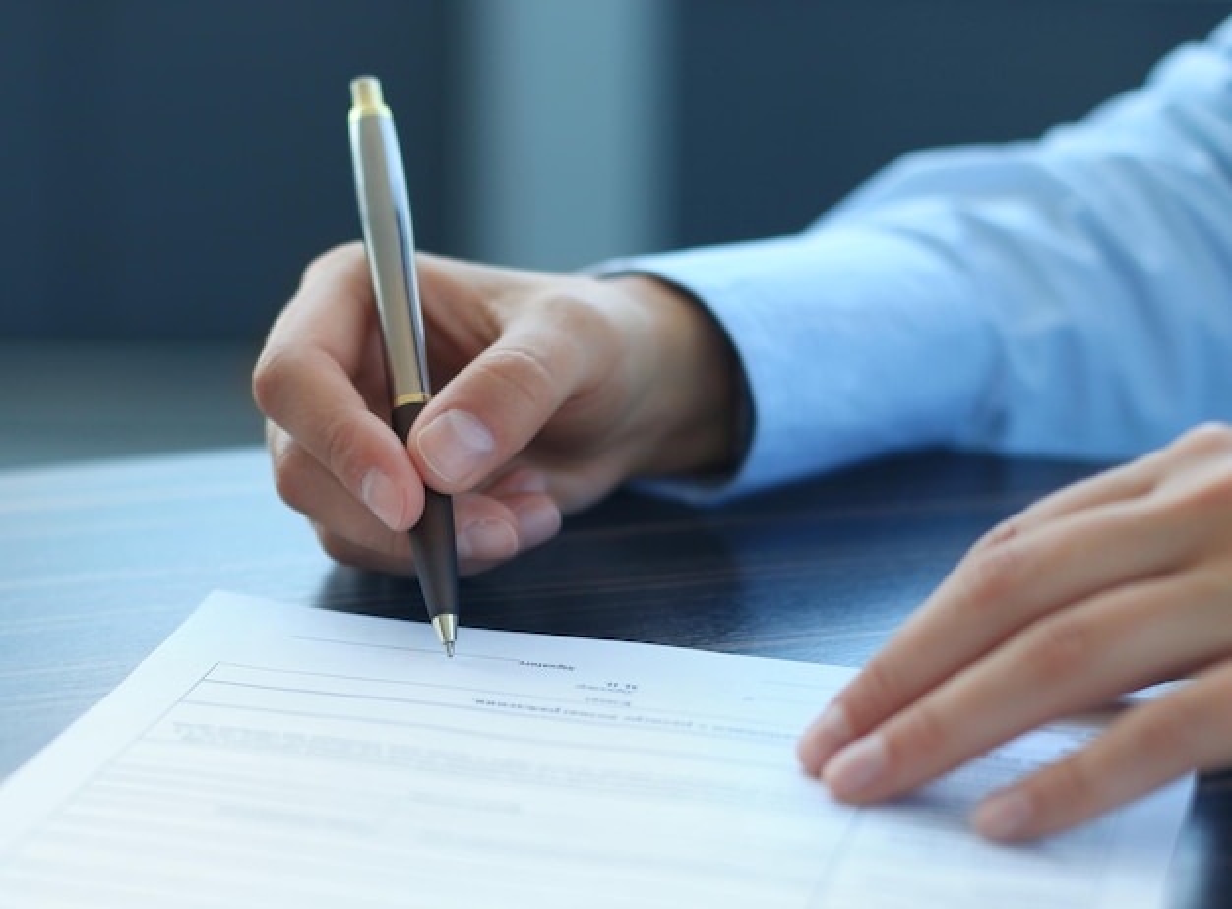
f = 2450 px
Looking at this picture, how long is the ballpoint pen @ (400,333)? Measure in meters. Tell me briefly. From one end to the other, the ballpoint pen @ (400,333) is roughly 0.13 meters.
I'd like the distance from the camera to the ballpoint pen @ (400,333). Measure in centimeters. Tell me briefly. The ballpoint pen @ (400,333) appears at a camera distance of 54 centimeters.
